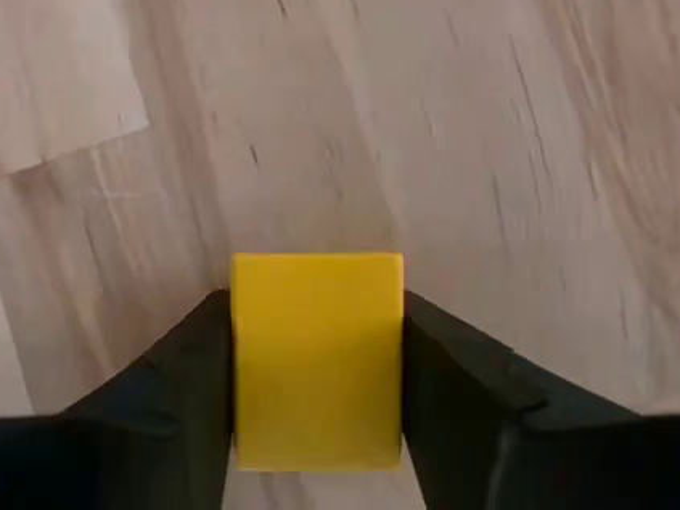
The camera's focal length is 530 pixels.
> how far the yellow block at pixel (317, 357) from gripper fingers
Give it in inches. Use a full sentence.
The gap between the jaw tips and the yellow block at pixel (317, 357) is about 0.9 in.
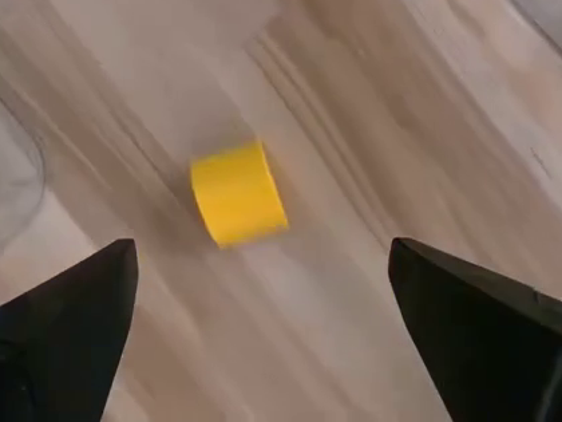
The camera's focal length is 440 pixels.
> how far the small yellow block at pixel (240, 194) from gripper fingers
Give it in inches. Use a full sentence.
The gap between the jaw tips and the small yellow block at pixel (240, 194) is about 2.3 in.
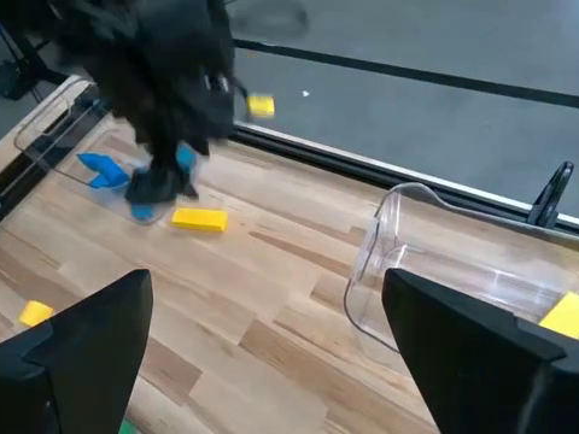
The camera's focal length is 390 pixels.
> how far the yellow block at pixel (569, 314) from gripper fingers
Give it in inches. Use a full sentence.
The gap between the jaw tips and the yellow block at pixel (569, 314) is about 16.5 in.
